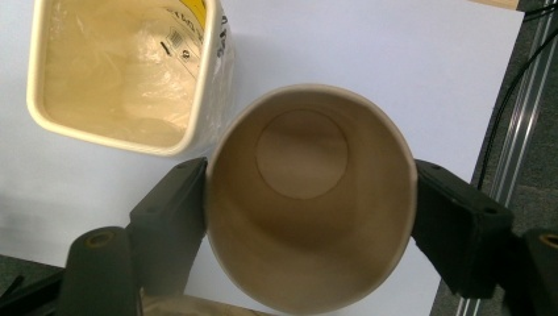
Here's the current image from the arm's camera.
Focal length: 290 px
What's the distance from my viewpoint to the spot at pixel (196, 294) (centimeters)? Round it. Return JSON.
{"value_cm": 44}

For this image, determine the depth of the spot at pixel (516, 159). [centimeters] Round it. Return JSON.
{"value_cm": 123}

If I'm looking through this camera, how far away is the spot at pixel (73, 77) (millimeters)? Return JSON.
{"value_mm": 298}

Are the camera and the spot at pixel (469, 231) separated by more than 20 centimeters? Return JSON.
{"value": false}

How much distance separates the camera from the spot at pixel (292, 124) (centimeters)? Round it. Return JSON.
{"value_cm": 17}

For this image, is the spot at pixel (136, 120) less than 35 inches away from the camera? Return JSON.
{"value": true}

